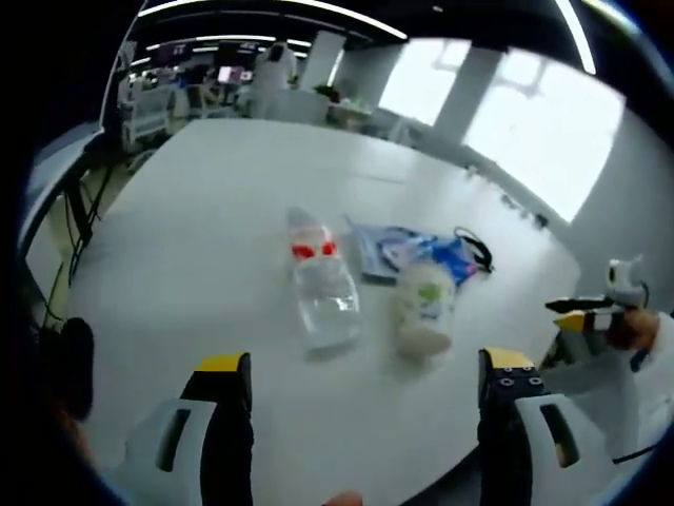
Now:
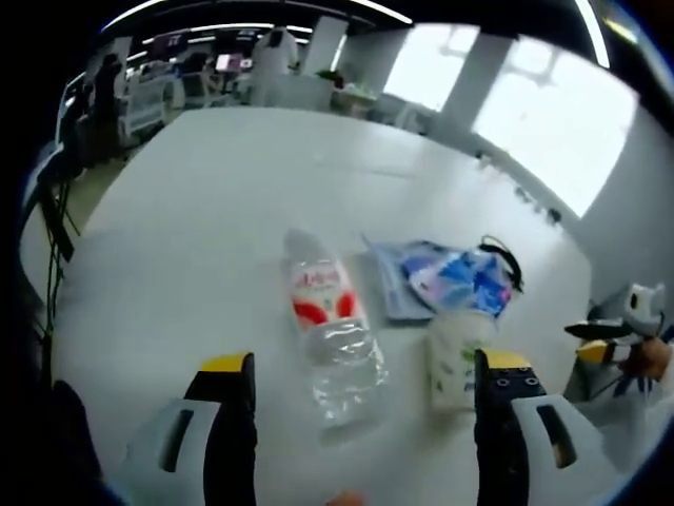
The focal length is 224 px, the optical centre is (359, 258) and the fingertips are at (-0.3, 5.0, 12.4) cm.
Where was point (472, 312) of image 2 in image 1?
[429, 265]
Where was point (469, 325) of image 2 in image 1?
[426, 273]
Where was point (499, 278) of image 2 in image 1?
[464, 256]
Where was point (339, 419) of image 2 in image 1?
[323, 342]
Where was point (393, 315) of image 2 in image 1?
[367, 272]
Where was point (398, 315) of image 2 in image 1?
[372, 272]
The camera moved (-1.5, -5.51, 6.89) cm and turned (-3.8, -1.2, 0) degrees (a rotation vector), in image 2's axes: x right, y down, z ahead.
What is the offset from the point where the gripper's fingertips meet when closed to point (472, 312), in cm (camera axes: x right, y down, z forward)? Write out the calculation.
Match in image 1: (429, 265)
Lens distortion: too large to triangulate
Depth by eye ≈ 16.9 cm
Right of the camera ≈ 9.6 cm
Down from the camera ≈ 4.5 cm
Offset = (right, down, depth) − fingertips = (9.6, 4.5, 16.9) − (-0.3, 5.0, 12.4) = (9.9, -0.5, 4.5) cm
Between the fingers? no
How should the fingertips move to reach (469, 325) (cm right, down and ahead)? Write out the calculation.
Match in image 1: (426, 273)
Lens distortion: too large to triangulate
Depth by eye ≈ 16.2 cm
Right of the camera ≈ 9.0 cm
Down from the camera ≈ 5.4 cm
Offset = (right, down, depth) − fingertips = (9.0, 5.4, 16.2) − (-0.3, 5.0, 12.4) = (9.3, 0.4, 3.8) cm
Between the fingers? no
